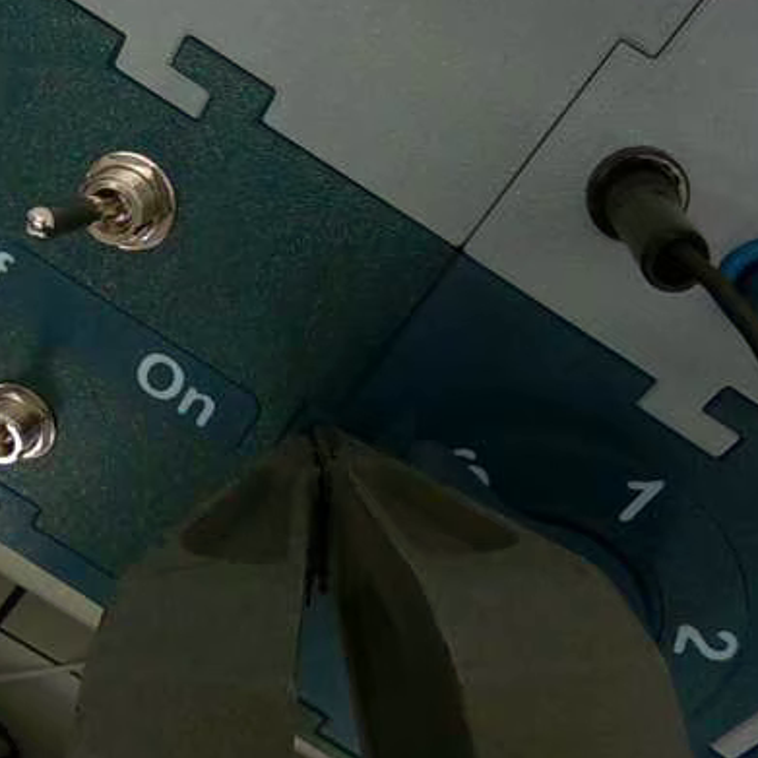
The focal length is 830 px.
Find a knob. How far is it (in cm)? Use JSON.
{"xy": [125, 204], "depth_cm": 13.3}
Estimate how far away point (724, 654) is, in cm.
14.4
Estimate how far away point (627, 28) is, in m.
0.112
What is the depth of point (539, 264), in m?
0.126
